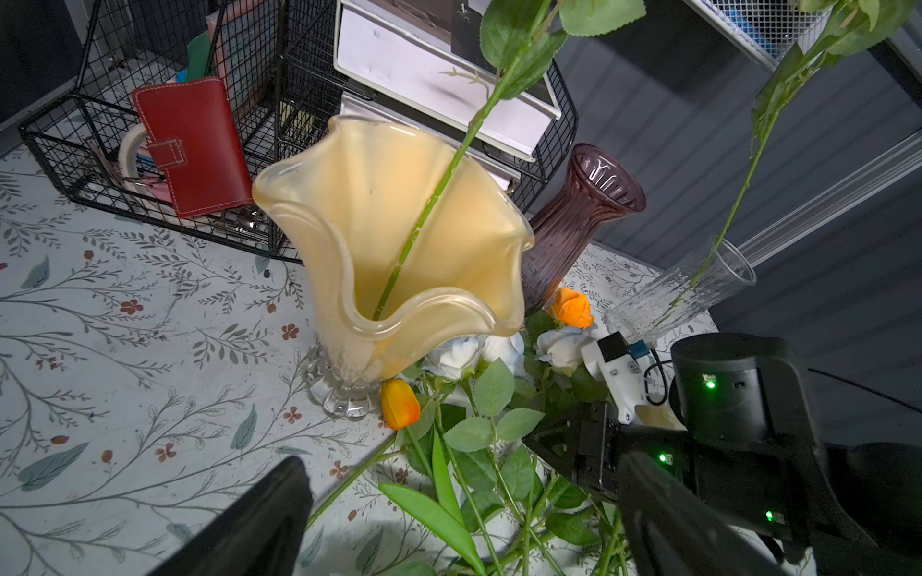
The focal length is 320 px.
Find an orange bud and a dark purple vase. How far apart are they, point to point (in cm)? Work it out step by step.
Orange bud: at (398, 399), depth ≈ 30.5 cm
Dark purple vase: at (600, 197), depth ≈ 32.1 cm
Difference in the image plane ≈ 27.0 cm
Depth difference = 32.1 − 30.5 = 1.6 cm
Straight-line distance = √(difference in the image plane² + depth difference²) = √(27.0² + 1.6²) = 27.0 cm
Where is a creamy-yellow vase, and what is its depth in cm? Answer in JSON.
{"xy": [344, 197], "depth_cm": 19.7}
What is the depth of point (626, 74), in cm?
49.0
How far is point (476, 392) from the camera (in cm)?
31.5
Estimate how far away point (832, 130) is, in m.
0.539
